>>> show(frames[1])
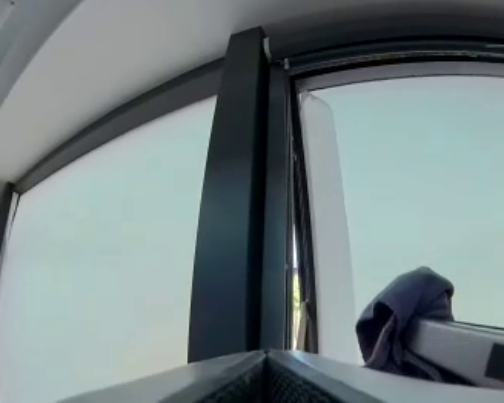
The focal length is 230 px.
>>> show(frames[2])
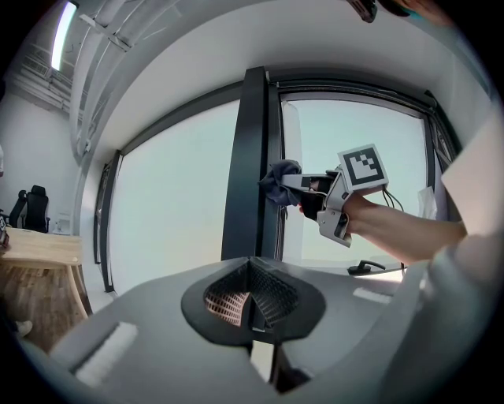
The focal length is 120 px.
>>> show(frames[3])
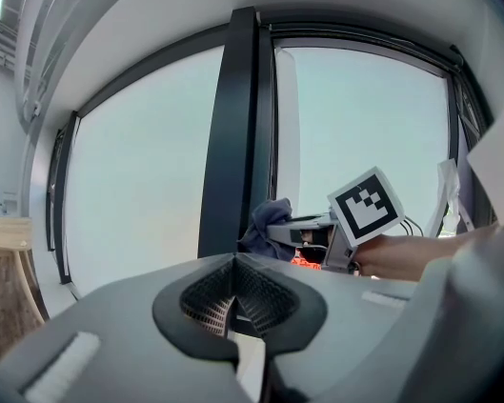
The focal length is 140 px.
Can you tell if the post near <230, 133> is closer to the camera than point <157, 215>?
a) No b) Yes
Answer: b) Yes
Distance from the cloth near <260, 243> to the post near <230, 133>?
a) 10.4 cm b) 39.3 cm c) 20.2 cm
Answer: c) 20.2 cm
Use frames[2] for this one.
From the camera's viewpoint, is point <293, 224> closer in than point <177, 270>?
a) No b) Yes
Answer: b) Yes
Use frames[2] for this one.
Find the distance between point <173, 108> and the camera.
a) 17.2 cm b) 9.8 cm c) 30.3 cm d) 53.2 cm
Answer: d) 53.2 cm
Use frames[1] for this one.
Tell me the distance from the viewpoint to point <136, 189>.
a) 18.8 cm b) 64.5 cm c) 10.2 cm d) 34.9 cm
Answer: b) 64.5 cm
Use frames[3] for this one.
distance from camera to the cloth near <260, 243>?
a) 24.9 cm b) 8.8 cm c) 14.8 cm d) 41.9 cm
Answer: a) 24.9 cm
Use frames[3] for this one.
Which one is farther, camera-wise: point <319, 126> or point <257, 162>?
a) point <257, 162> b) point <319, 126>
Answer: b) point <319, 126>
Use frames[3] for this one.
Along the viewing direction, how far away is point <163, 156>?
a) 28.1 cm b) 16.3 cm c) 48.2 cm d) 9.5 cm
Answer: c) 48.2 cm
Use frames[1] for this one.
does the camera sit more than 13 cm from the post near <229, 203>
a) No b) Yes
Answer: b) Yes
